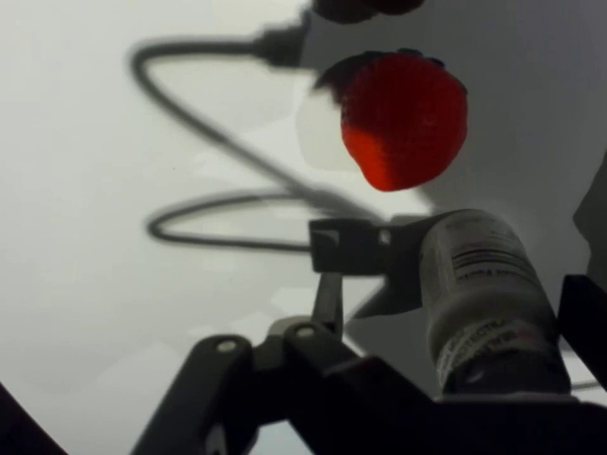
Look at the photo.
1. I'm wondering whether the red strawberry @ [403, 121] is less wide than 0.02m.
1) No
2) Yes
1) No
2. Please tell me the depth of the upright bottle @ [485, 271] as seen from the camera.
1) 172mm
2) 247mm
1) 172mm
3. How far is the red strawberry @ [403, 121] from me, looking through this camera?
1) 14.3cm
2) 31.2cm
1) 14.3cm
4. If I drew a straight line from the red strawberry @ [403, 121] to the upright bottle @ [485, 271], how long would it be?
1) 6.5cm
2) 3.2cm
1) 6.5cm
